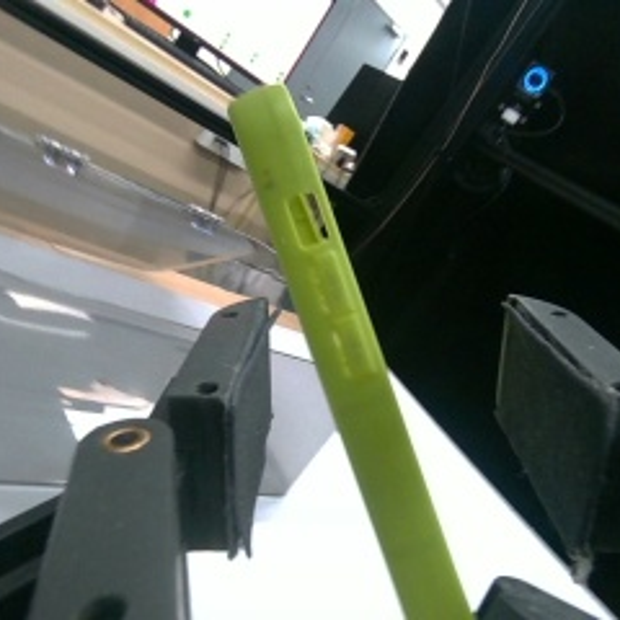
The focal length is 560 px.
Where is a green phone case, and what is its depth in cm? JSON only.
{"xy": [272, 143], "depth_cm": 11.2}
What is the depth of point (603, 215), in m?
1.23
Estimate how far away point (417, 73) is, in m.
1.41
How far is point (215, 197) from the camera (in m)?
1.64
